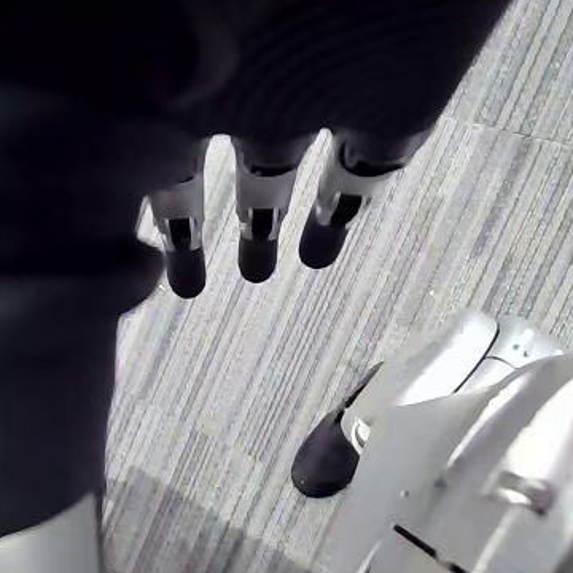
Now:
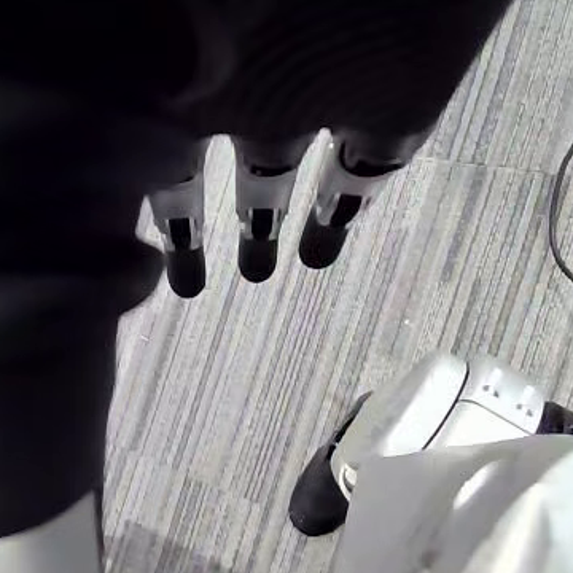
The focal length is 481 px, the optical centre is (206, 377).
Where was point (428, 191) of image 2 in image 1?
[470, 159]
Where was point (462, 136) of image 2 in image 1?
[512, 103]
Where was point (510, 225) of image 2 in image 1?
[550, 202]
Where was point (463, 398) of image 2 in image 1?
[492, 355]
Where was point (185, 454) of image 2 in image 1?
[194, 407]
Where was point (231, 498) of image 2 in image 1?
[235, 454]
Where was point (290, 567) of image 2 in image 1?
[287, 525]
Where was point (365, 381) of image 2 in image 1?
[381, 350]
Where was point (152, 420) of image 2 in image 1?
[163, 371]
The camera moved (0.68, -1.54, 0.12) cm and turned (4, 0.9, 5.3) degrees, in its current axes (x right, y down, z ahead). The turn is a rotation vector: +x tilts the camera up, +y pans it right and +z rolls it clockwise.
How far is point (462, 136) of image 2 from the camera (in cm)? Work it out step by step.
Same point in image 1: (512, 103)
Lens distortion: small
Corrected for the turn = (512, 103) rotated by (-4, -0.9, -5.3) degrees = (467, 123)
Shift in y = 123 - 136 = -13 px
Pixels from centre = 123 - 377 = -254 px
Depth = (focal length · move down - pixels from centre · move ahead) / shift = (481 · (-1.54) - (-254) · 0.12) / (-13) = (-740.74 - (-30.48)) / (-13) = -710.26 / (-13) = 54.6 cm
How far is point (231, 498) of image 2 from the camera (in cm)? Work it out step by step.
Same point in image 1: (235, 454)
Lens distortion: small
Corrected for the turn = (235, 454) rotated by (-4, -0.9, -5.3) degrees = (236, 486)
Shift in y = 486 - 498 = -12 px
Pixels from centre = 486 - 377 = 109 px
Depth = (focal length · move down - pixels from centre · move ahead) / shift = (481 · (-1.54) - 109 · 0.12) / (-12) = (-740.74 - 13.08) / (-12) = -753.82 / (-12) = 62.8 cm
